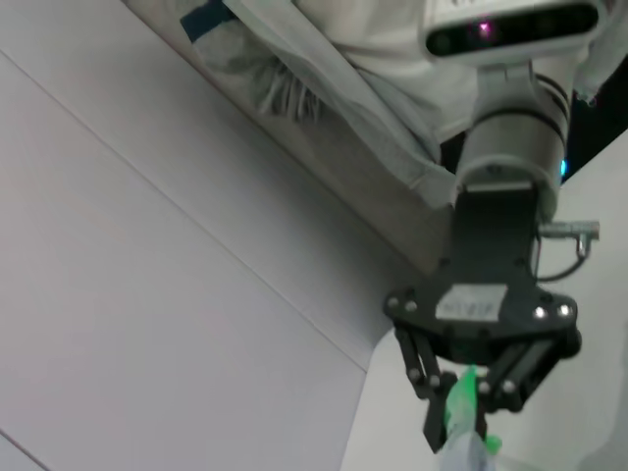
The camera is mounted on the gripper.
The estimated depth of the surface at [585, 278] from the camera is 0.505 m.
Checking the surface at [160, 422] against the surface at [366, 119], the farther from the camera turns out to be the surface at [366, 119].
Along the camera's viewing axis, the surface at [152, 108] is 0.844 m out.
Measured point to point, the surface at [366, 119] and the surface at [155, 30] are 0.417 m apart.
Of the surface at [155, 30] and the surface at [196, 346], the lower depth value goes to the surface at [196, 346].
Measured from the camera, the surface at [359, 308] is 0.890 m away.
